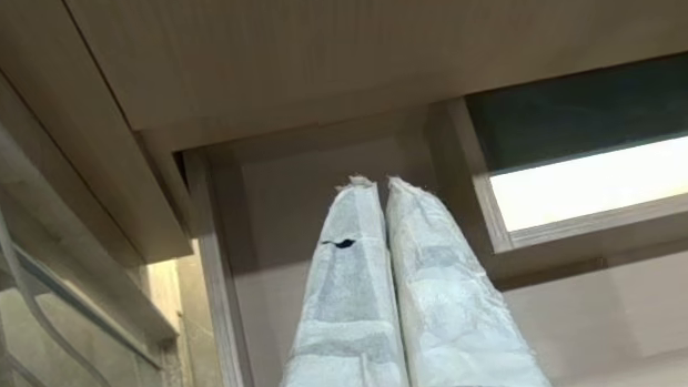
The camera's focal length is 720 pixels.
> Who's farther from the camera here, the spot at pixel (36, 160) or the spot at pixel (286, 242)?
The spot at pixel (286, 242)
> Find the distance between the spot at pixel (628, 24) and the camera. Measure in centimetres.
Around 60.4 cm
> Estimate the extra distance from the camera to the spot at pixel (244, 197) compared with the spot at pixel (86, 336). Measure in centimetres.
Around 17.0 cm
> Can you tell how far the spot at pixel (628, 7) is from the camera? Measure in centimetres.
Around 57.7 cm
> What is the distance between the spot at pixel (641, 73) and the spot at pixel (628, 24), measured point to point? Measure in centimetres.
Around 32.7 cm
